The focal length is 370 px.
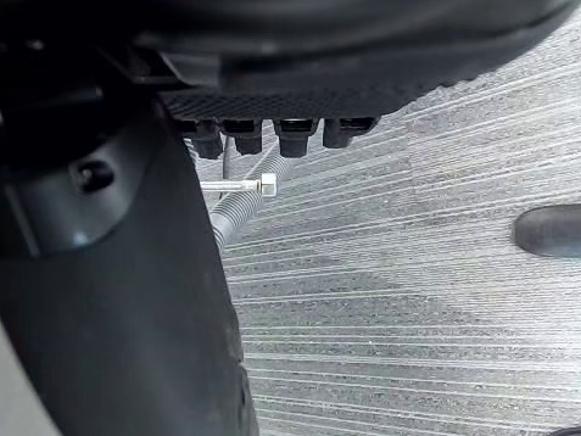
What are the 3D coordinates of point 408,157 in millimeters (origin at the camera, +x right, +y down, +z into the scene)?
(182, -94, 586)

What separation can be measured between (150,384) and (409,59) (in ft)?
0.213

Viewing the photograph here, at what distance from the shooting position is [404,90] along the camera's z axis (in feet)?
0.237

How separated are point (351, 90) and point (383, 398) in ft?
2.194

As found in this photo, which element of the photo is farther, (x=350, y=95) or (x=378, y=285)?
(x=378, y=285)

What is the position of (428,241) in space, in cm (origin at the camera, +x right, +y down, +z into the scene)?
(21.0, 3.6, 58.0)

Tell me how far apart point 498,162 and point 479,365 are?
0.299 meters

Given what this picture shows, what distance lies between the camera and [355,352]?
650mm

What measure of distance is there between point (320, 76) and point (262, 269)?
26.99 inches

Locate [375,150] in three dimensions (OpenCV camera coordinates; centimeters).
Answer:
(13.7, -11.0, 60.9)

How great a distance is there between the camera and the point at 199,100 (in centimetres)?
7.1

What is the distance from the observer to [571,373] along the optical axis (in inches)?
20.37

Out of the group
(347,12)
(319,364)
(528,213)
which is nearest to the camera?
(347,12)

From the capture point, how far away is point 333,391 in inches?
26.61

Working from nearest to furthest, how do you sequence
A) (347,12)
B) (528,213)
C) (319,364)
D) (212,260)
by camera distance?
1. (347,12)
2. (212,260)
3. (528,213)
4. (319,364)

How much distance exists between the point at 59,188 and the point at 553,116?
0.604 metres

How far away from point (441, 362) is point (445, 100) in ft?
1.308

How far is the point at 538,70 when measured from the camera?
506mm

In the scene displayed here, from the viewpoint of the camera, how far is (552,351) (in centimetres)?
52.5

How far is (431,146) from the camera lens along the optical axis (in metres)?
0.569

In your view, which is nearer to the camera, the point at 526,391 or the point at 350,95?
the point at 350,95

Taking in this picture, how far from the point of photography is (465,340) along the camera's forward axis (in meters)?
0.569
